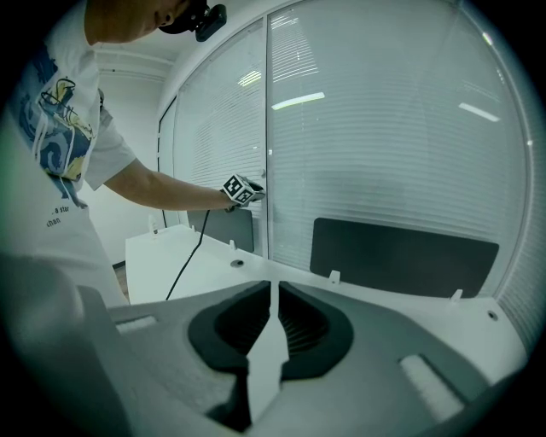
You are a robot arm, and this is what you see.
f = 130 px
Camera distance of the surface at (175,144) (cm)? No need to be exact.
106 cm
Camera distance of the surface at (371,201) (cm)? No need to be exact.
37 cm
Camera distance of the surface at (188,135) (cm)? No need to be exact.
89 cm
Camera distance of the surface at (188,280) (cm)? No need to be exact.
46 cm
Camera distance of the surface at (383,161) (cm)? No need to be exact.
32 cm
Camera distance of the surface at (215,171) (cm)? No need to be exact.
76 cm
